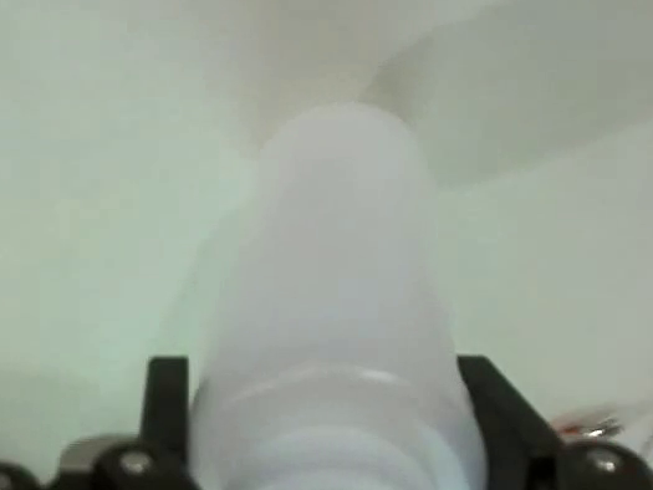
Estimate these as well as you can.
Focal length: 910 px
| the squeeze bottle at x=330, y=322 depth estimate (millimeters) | 164 |
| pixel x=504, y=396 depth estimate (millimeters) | 154 |
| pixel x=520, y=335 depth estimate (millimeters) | 353 |
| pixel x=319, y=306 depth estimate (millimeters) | 170 |
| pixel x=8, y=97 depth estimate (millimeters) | 300 |
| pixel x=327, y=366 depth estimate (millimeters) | 151 |
